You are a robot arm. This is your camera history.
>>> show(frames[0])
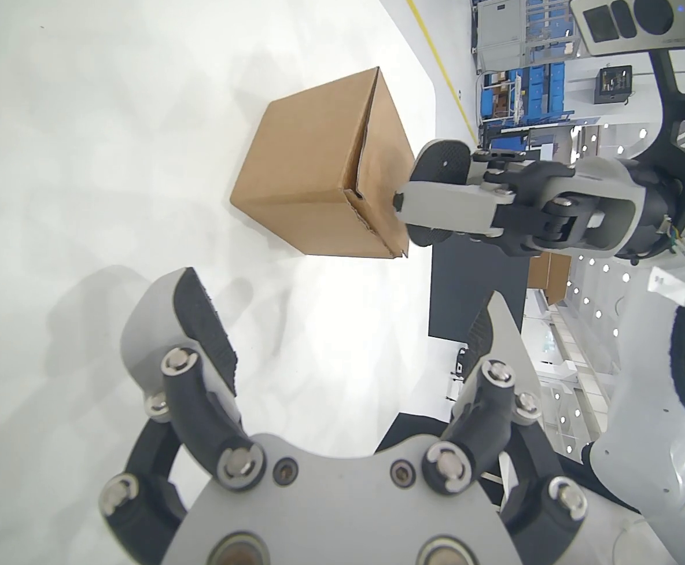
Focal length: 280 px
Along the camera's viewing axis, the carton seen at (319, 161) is 137mm out.
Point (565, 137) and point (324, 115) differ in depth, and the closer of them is point (324, 115).
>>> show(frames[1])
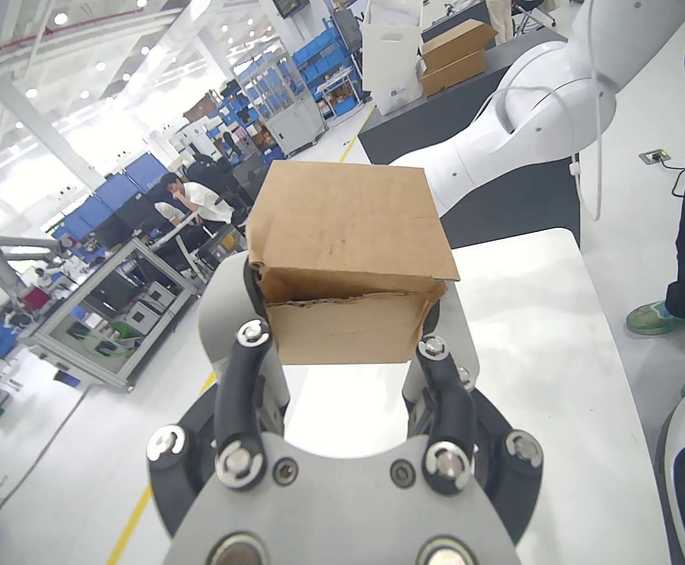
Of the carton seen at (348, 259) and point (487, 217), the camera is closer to the carton seen at (348, 259).
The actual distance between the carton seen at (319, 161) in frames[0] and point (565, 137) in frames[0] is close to 8027mm.
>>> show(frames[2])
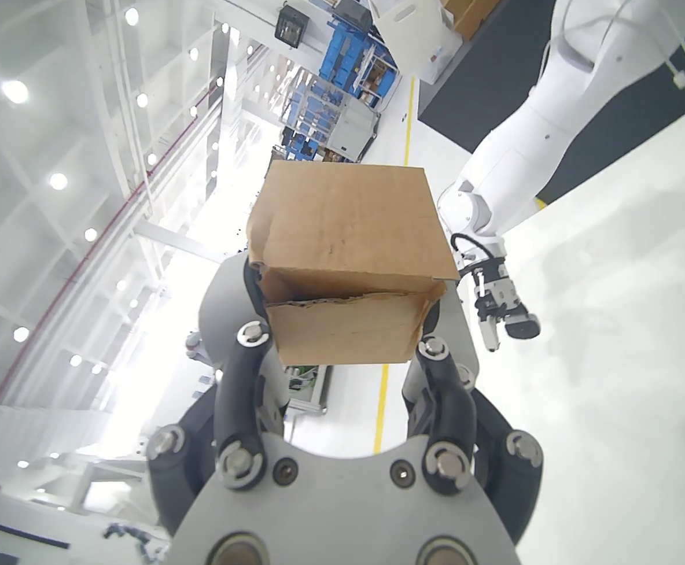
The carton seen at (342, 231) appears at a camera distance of 110mm.
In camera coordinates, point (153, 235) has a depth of 6554mm.
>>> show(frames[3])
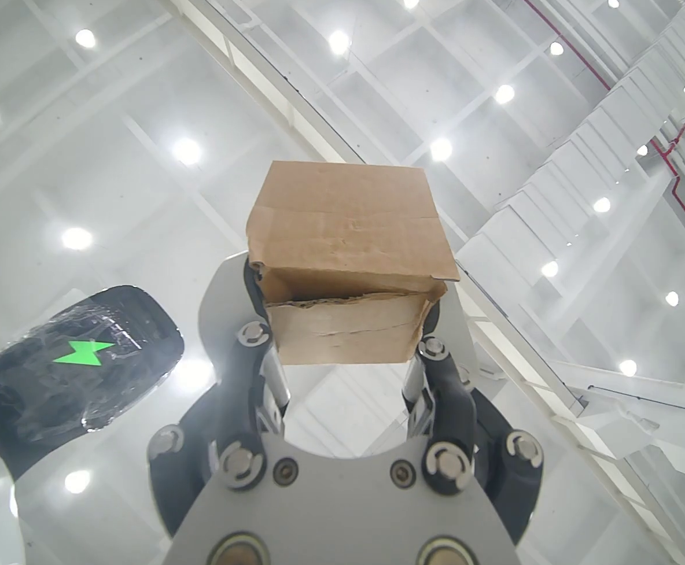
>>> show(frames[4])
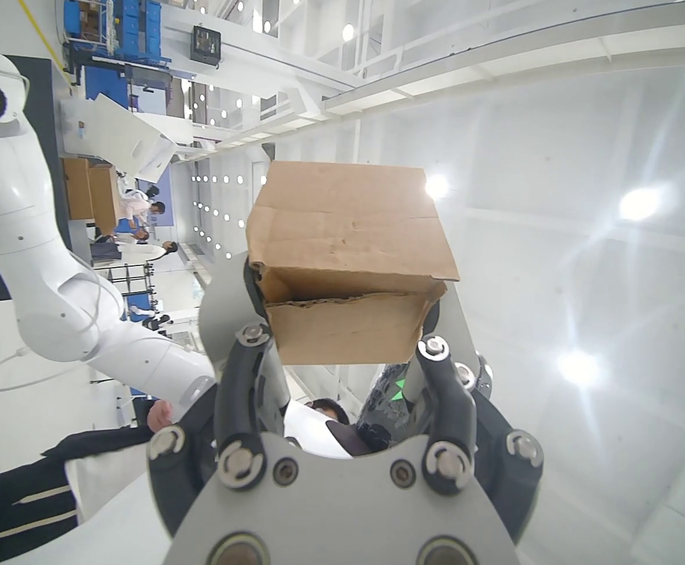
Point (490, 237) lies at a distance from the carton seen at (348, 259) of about 5719mm.
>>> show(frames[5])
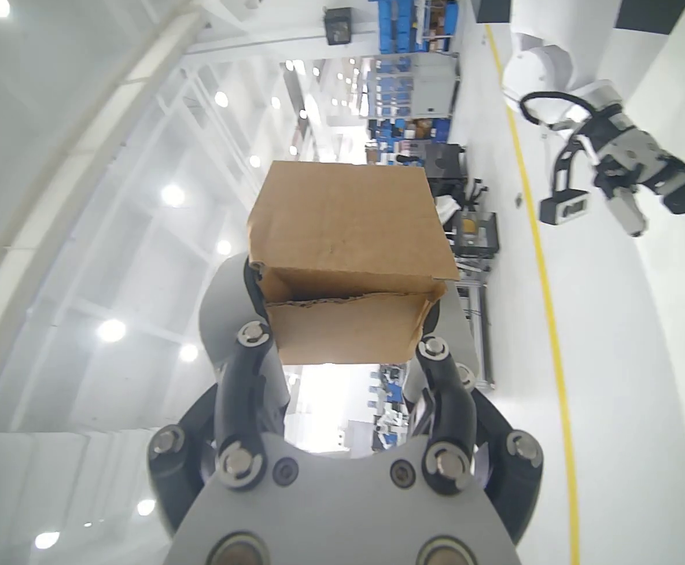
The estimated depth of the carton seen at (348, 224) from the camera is 111mm.
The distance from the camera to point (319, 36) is 5850mm.
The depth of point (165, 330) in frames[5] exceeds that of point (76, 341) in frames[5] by 1445mm.
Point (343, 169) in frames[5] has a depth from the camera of 136mm.
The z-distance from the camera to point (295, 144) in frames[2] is 6958mm.
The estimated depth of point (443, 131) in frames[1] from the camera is 1003mm.
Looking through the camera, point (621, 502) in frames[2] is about 348mm away.
